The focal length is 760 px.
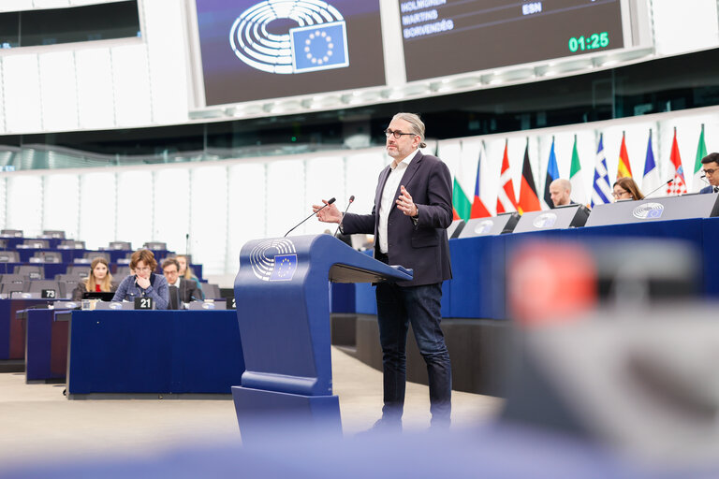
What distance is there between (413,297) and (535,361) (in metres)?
2.19

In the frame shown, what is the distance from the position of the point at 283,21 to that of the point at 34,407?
10.3m

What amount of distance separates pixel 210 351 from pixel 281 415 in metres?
3.11

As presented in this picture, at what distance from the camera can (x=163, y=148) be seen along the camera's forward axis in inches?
694

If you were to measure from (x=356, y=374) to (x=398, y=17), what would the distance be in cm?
770

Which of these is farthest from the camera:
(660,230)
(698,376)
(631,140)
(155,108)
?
(155,108)

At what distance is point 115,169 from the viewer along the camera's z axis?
17.9 metres

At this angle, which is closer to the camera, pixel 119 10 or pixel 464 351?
pixel 464 351

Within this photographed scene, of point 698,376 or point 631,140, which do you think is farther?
point 631,140

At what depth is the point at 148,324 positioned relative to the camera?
538cm

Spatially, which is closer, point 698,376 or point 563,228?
point 698,376

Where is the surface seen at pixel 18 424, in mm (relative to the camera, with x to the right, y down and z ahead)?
(-1884, 1021, 4199)

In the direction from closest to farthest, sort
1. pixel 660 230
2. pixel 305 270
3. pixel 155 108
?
1. pixel 305 270
2. pixel 660 230
3. pixel 155 108

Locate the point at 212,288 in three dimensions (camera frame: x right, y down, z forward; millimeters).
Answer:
(-1779, 597, 9234)

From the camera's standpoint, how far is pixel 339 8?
1336 cm

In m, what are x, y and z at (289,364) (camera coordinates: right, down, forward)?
(-0.23, 0.41, 2.51)

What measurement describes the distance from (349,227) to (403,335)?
1.63 feet

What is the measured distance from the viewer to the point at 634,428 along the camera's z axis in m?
0.82

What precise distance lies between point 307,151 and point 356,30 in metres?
3.46

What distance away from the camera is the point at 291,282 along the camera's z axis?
8.02ft

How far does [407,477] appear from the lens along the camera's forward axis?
796 millimetres

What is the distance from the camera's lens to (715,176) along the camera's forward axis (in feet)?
16.4

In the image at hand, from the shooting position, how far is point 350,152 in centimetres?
1557
